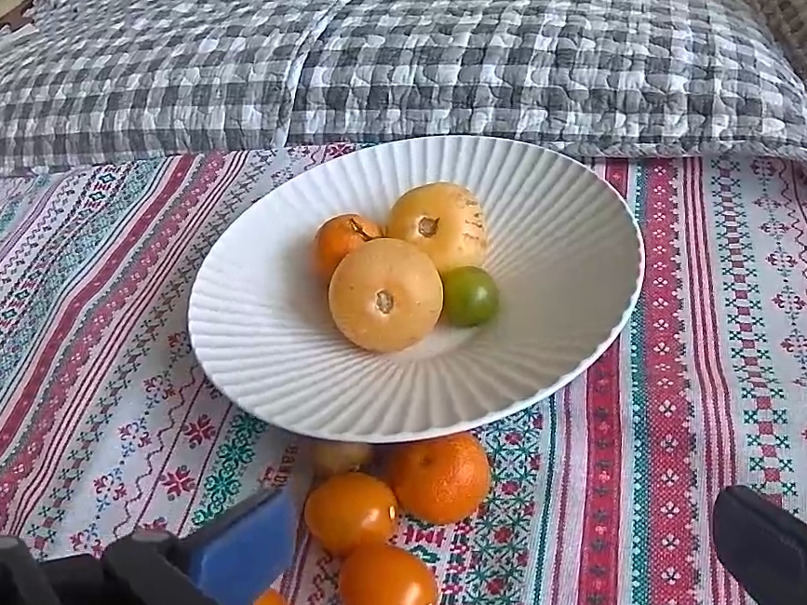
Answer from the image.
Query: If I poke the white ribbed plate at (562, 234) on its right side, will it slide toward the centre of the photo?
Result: yes
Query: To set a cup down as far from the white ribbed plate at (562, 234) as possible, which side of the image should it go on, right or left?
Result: left
